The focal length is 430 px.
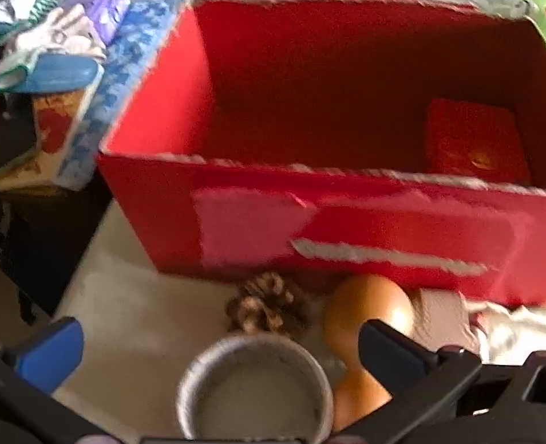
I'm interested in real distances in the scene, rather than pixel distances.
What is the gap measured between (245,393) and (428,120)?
0.267 metres

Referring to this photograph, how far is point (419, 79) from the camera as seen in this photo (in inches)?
13.71

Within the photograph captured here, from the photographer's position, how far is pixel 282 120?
1.319 ft

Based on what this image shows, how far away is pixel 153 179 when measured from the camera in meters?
0.223

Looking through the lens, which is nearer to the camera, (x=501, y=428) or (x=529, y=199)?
(x=501, y=428)

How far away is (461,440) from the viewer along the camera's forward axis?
60 millimetres

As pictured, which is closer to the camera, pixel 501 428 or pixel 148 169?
pixel 501 428

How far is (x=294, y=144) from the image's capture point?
0.384 m

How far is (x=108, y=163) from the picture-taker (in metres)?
0.220

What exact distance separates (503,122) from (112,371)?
1.227 ft

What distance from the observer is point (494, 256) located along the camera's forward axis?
22.8 cm

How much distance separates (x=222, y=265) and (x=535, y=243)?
0.202 meters

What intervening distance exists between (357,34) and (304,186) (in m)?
0.191

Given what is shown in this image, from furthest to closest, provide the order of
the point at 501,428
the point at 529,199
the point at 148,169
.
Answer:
the point at 148,169 > the point at 529,199 > the point at 501,428

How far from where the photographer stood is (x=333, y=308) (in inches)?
9.73

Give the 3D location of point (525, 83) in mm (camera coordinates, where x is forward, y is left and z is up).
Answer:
(301, -217, 114)

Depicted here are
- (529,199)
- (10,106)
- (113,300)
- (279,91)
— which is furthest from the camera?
(10,106)

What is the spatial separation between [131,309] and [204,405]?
3.76 inches

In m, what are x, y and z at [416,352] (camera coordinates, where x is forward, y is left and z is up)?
(0.103, -0.038, -0.034)

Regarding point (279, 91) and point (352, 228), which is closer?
point (352, 228)

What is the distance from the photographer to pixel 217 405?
0.841ft

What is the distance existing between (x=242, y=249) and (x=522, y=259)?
0.175 m

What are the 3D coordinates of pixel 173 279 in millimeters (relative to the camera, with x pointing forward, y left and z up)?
(316, 76, -44)
